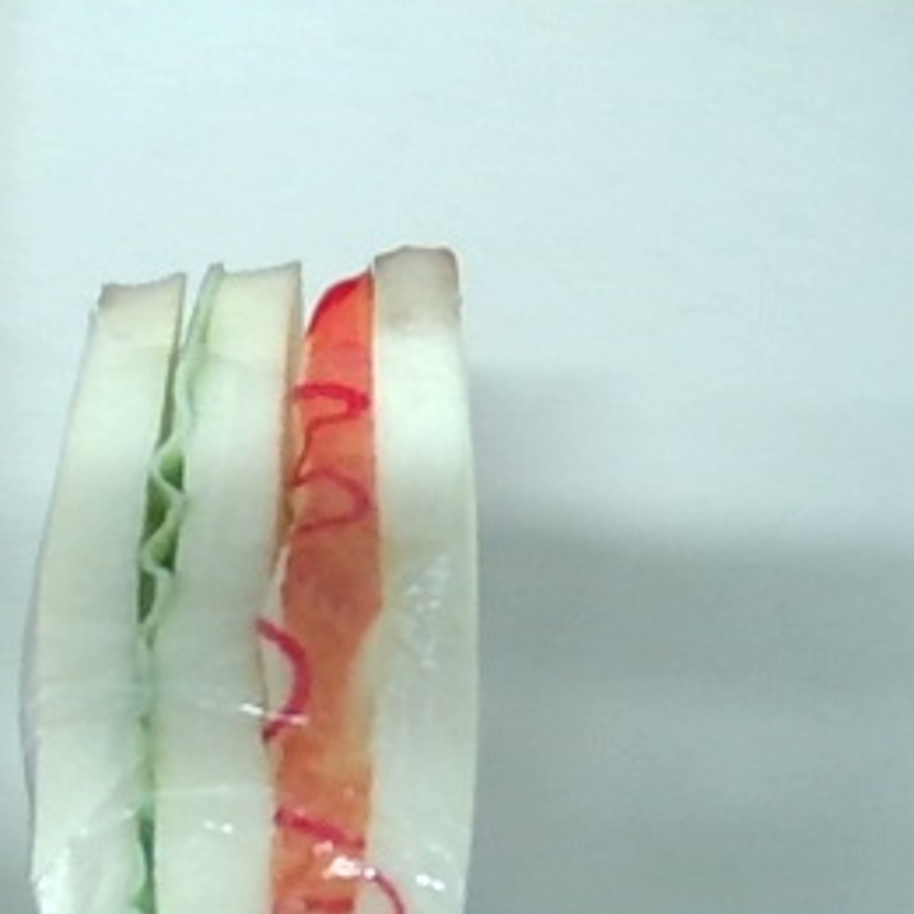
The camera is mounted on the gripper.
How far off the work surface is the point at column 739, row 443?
About 0.0 cm.

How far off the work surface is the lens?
About 27.2 cm.

